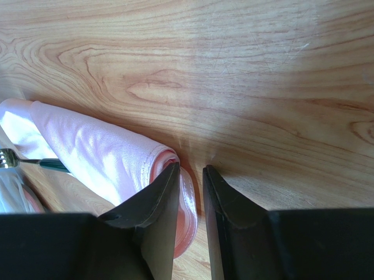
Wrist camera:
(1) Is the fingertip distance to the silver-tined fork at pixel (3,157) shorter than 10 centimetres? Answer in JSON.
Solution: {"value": false}
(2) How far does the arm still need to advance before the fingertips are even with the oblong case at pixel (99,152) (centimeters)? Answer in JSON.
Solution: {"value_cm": 3.0}
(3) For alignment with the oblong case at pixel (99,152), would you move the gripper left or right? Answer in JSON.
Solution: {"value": "left"}
